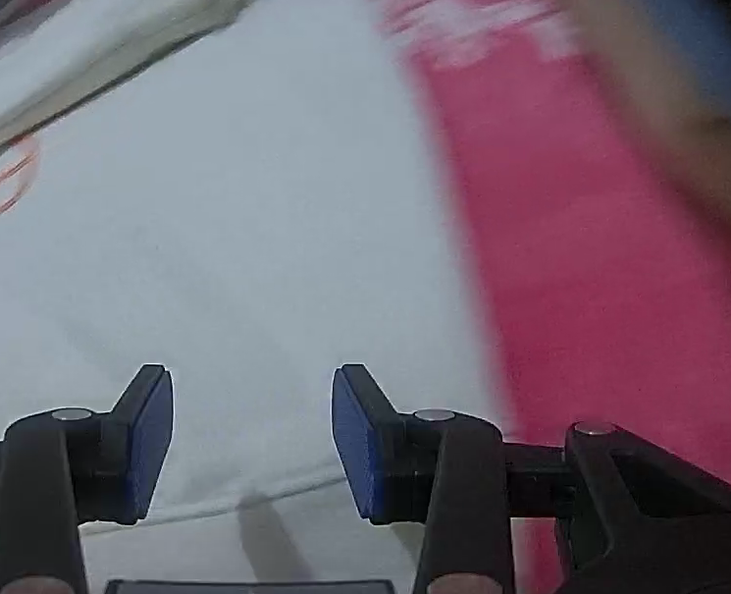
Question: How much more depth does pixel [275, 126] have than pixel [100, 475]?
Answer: 7.4 inches

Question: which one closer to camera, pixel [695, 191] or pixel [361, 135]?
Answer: pixel [695, 191]

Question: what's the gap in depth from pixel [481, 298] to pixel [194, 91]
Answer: 5.3 inches

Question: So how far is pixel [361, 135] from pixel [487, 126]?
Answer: 1.9 inches

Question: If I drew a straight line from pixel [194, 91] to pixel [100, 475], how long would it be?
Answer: 10.6 inches

